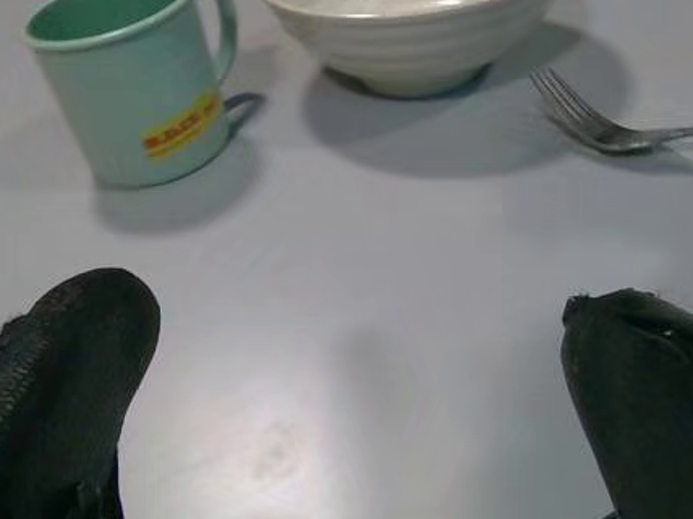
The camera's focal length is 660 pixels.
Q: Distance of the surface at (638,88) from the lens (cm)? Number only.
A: 31.8
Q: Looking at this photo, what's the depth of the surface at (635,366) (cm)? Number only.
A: 8.3
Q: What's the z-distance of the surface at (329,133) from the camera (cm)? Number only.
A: 32.9
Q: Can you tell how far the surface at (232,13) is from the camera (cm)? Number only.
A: 34.6
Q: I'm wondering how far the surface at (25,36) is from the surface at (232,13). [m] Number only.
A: 0.111
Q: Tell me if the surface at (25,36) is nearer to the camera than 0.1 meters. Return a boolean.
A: false
